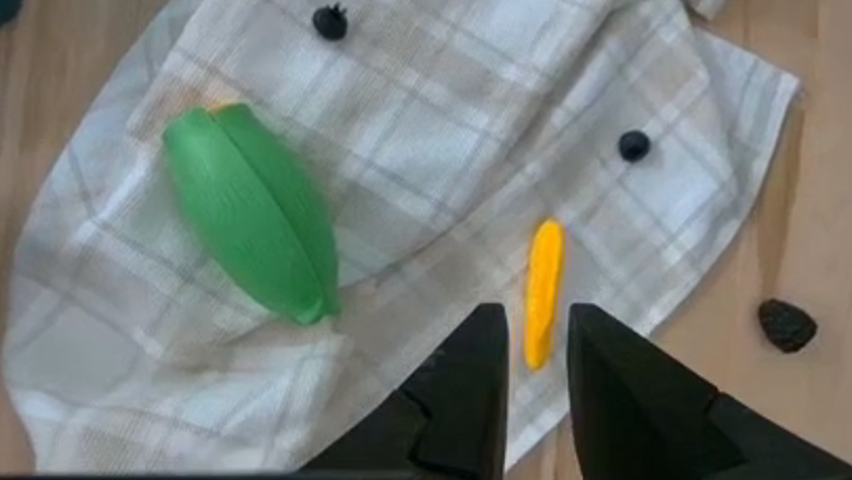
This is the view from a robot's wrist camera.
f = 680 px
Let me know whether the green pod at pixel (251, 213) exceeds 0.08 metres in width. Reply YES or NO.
NO
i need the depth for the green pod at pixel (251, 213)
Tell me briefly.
From the viewpoint of this photo, the green pod at pixel (251, 213) is 24.1 centimetres away.
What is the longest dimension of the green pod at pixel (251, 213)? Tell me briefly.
The estimate for the length of the green pod at pixel (251, 213) is 9.2 centimetres.
